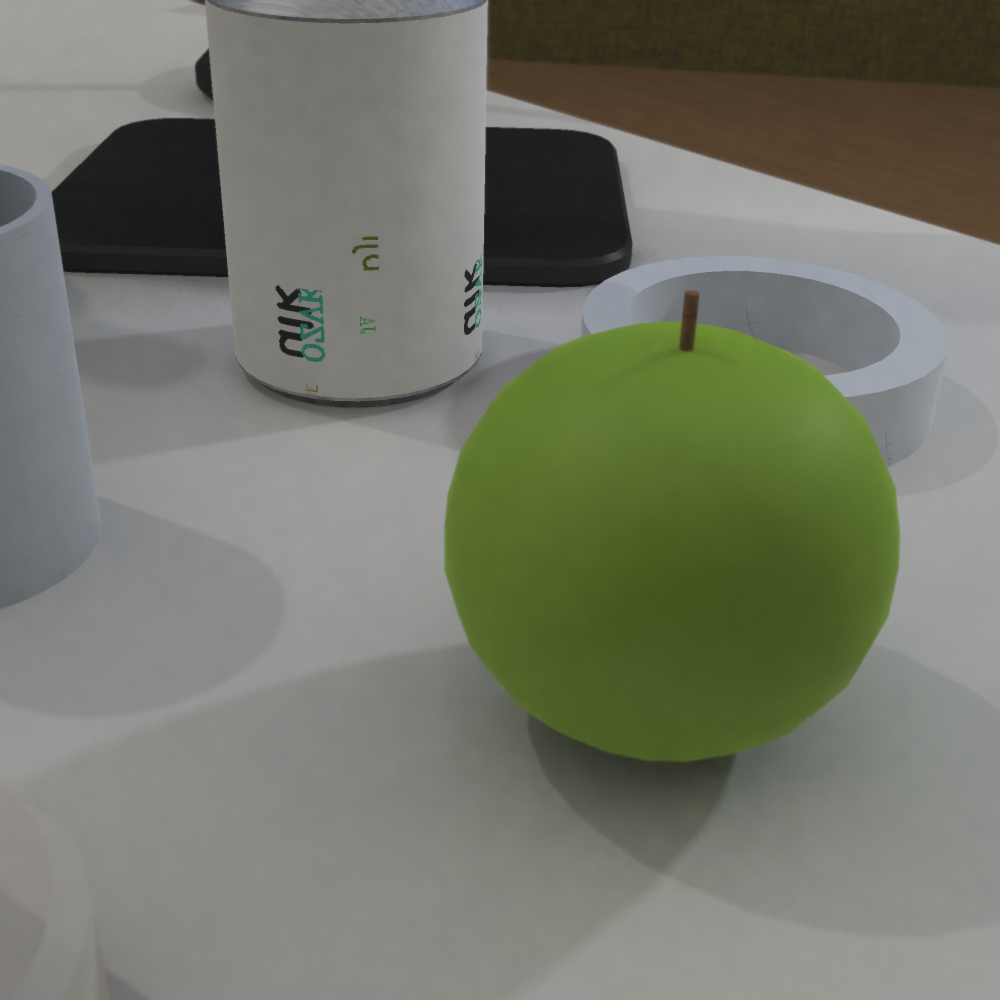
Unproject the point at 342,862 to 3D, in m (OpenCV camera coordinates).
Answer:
(-0.027, 0.062, 0.229)

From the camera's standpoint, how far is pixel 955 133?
313.4 centimetres

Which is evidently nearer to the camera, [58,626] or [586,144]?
[58,626]

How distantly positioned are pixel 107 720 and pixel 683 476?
0.411 feet

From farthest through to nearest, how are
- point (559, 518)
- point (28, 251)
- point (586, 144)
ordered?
point (586, 144)
point (28, 251)
point (559, 518)

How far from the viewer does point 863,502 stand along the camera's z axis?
0.723ft

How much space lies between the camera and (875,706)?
10.58 inches

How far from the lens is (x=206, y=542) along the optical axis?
31.6 centimetres

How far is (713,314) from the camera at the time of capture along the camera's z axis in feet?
1.37

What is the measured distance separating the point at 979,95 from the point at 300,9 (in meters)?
3.52

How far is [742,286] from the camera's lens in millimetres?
413

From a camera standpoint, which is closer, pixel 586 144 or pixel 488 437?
pixel 488 437

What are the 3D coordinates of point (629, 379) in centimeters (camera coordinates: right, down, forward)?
(2.2, -2.0, 22.3)

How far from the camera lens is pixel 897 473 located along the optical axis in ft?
1.16

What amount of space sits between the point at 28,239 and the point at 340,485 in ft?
0.34

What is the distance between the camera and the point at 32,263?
10.61 inches

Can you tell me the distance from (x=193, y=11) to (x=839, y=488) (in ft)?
2.48

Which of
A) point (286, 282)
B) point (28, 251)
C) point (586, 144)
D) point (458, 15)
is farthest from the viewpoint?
point (586, 144)

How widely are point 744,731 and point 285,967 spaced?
8.4cm

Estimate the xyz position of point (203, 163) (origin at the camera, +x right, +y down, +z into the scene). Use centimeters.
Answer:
(-12.0, -13.6, 54.2)

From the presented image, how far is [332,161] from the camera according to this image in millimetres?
338

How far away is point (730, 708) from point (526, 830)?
0.04m
